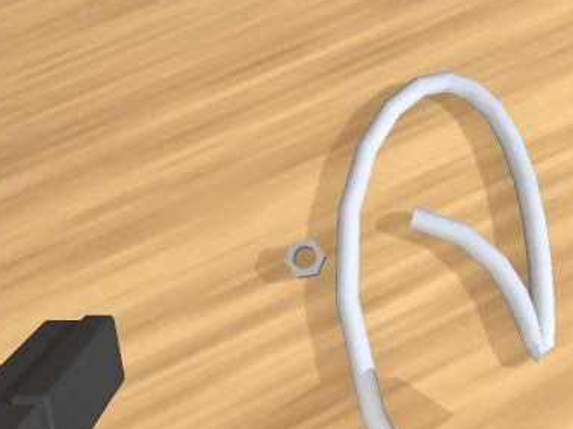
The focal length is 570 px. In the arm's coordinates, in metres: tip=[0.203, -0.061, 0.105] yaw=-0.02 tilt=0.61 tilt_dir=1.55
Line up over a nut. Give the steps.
Nut: at (297, 249)
Where the gripper would land if it went straight down: (377, 347)
Error right in the image ~ -0.022 m
Error up in the image ~ 0.026 m
Image right, in the arm's axes = (cos(yaw), sin(yaw)) = (cos(-0.02), sin(-0.02)) = (1.000, -0.020)
Image up, in the arm's axes = (-sin(yaw), cos(yaw)) = (0.020, 1.000)
Move = error right * image right + error up * image up = -0.022 * (1.000, -0.020) + 0.026 * (0.020, 1.000) = (-0.021, 0.026) m
Goal = tip + move = (0.203, -0.061) + (-0.021, 0.026) = (0.182, -0.035) m
Length of the move = sqrt((-0.021)**2 + 0.026**2) = 0.033 m
Already lined up (within 0.02 m)? 0.033 >= 0.02, so no
